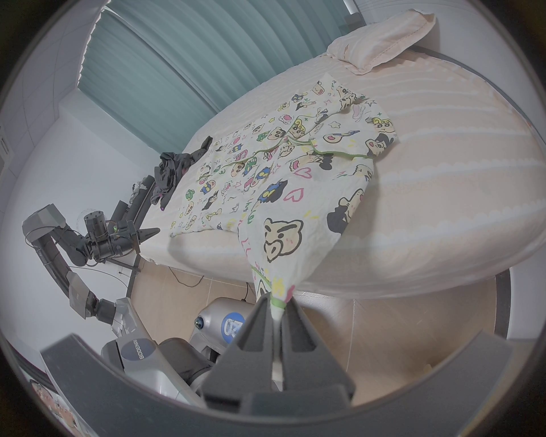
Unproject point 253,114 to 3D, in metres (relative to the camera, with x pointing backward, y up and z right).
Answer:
(-0.555, 0.451, -0.082)

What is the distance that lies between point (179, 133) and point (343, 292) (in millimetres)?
2612

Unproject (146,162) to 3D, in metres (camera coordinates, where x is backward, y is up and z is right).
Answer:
(-2.046, 1.013, -2.271)

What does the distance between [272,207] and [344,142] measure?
0.477 ft

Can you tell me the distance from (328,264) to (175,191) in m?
0.776

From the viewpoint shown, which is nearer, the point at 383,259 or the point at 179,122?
the point at 383,259

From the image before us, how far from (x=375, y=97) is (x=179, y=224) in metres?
0.646

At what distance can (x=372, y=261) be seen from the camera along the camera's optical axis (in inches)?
5.64

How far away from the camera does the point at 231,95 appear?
133.4 centimetres

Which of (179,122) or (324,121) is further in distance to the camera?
(179,122)

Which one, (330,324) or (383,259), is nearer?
(383,259)

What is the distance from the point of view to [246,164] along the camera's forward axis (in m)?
0.344

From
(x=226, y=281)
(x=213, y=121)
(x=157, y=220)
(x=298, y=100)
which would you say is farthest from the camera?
(x=213, y=121)

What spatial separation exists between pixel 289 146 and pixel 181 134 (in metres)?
2.394

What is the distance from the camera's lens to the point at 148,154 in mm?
2043

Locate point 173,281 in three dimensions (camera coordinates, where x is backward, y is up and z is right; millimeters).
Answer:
(-1118, -573, -897)

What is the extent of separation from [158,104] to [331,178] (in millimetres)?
2505

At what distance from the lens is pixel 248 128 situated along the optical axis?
0.474 meters

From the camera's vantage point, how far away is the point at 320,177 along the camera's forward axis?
14.6 centimetres

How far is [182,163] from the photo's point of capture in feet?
2.295

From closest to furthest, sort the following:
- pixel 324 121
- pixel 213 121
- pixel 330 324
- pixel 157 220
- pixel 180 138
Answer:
pixel 324 121
pixel 330 324
pixel 157 220
pixel 213 121
pixel 180 138

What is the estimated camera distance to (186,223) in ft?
1.321

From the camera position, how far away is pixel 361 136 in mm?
174
